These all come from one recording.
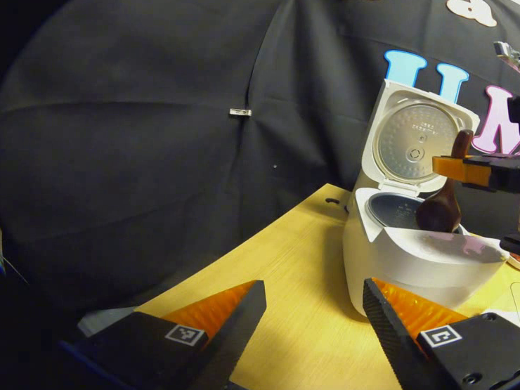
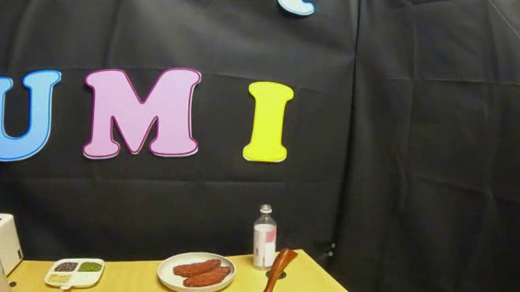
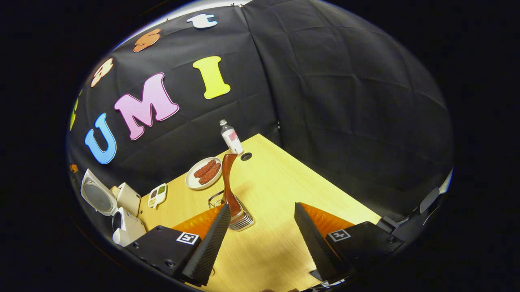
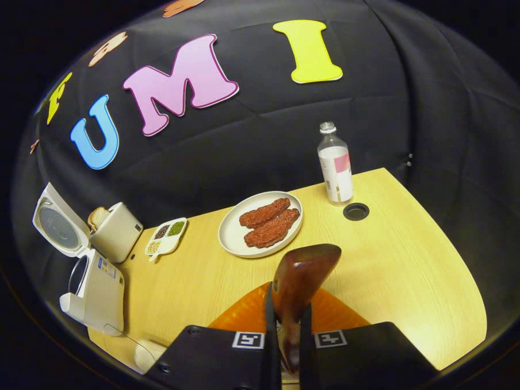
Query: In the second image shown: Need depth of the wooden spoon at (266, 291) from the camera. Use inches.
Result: Maybe 16.5 inches.
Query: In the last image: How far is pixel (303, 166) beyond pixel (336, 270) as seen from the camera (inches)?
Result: Around 13.4 inches, I think.
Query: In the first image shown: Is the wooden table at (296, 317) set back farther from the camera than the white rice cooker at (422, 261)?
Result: yes
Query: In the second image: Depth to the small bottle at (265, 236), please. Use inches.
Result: The small bottle at (265, 236) sits about 28.8 inches away.
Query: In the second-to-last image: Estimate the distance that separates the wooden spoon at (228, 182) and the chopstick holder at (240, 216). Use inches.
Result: Approximately 3.6 inches.
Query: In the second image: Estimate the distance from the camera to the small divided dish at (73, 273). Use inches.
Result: The camera is 23.3 inches from the small divided dish at (73, 273).
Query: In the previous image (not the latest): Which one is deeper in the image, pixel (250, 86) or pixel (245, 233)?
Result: The more distant is pixel (250, 86).
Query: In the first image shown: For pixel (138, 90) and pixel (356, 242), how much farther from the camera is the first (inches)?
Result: Something like 6.8 inches.
